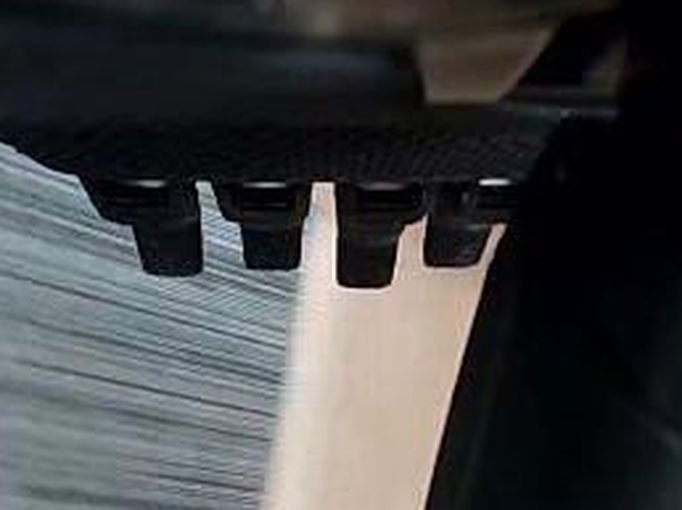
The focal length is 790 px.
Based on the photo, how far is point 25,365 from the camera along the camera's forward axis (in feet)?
1.978

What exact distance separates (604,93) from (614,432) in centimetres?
2.5

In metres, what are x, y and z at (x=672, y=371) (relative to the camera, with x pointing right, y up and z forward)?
(0.021, -0.007, 0.049)

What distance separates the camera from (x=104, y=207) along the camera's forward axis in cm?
12.3

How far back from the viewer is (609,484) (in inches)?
2.02

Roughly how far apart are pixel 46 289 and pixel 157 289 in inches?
3.65

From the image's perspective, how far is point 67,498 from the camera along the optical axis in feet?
1.972

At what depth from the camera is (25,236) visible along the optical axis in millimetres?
623

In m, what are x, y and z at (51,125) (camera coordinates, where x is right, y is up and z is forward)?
(-0.027, 0.012, 0.078)

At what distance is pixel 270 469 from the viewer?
71.3 cm

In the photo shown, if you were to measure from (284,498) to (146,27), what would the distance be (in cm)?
67.8

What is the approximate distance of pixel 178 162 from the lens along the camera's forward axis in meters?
0.092

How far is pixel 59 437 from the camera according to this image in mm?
608

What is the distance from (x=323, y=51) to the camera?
2.21 inches

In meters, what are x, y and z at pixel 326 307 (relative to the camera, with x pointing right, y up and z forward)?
(-0.013, -0.049, 0.735)
